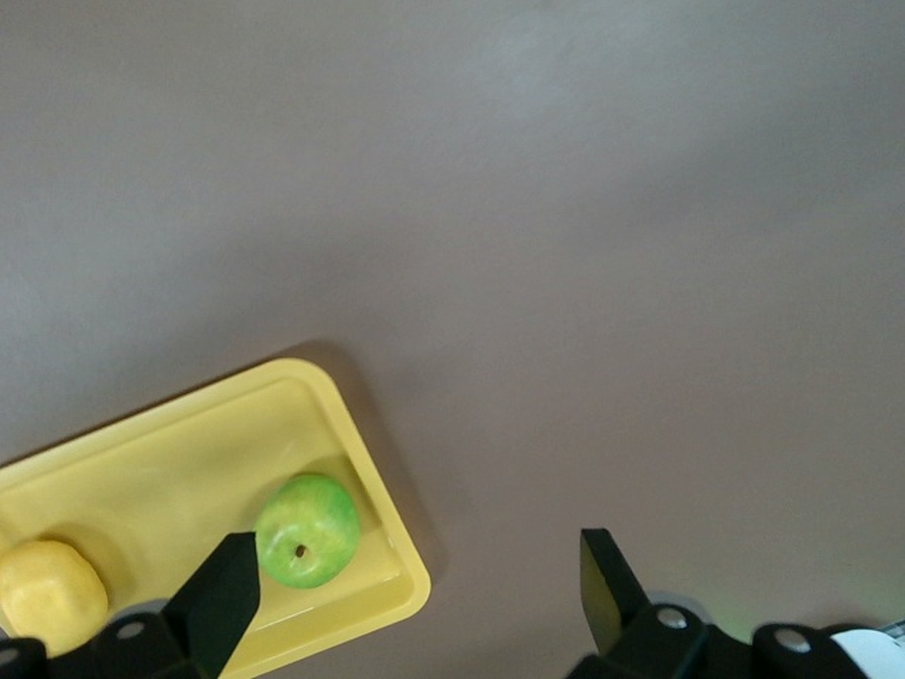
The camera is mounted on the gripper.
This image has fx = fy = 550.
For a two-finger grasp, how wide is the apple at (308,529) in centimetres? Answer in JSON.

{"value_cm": 8.2}

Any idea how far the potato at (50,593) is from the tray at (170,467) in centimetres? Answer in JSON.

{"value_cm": 12.1}

